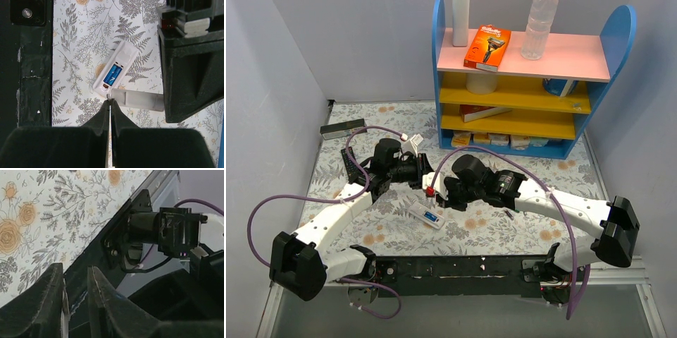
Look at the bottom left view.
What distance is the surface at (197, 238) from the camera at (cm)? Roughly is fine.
49 centimeters.
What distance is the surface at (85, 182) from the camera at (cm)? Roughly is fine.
45 centimeters.
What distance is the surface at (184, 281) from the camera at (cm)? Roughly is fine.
18 centimeters.
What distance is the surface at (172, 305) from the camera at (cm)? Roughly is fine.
19 centimeters.
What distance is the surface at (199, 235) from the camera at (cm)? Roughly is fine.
49 centimeters.
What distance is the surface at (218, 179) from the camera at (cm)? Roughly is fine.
75 centimeters.
